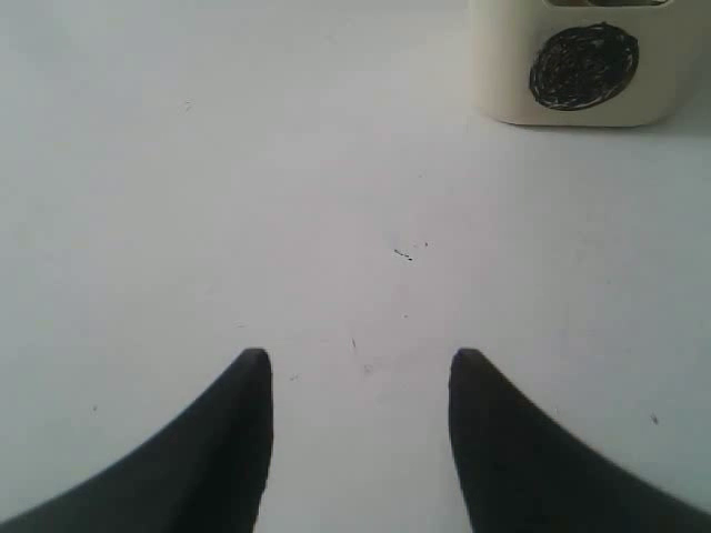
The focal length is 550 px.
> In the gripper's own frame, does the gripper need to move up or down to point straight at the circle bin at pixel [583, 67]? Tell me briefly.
It's up.
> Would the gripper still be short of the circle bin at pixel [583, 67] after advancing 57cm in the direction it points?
no
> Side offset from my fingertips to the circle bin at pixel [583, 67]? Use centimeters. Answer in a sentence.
For the fingers to line up with the circle bin at pixel [583, 67], the hand should shift 15.1cm to the right.
